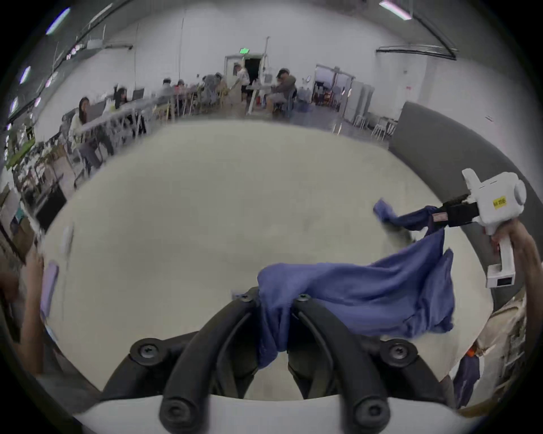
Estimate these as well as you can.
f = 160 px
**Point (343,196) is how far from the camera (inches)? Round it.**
It's about 19 inches away.

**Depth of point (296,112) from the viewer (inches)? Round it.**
Roughly 191 inches.

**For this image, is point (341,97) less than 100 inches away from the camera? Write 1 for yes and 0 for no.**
0

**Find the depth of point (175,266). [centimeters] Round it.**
27 centimeters.

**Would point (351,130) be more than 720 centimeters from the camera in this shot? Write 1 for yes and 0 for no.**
0

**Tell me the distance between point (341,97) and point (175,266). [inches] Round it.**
327 inches

